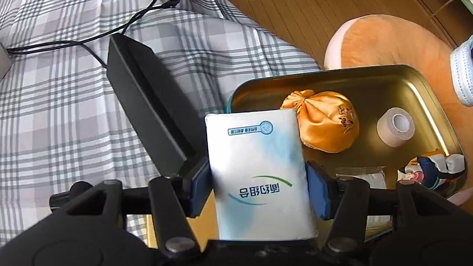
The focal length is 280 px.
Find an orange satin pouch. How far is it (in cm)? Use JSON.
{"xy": [324, 125], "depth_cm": 28.4}
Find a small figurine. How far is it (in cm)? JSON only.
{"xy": [432, 168], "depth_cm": 27.0}
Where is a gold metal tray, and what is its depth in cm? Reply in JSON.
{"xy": [423, 90], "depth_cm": 38.0}
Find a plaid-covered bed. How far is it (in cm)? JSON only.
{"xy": [70, 75], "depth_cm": 29.7}
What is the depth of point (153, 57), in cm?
30.2
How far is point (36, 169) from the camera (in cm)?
23.0
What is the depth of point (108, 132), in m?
0.27
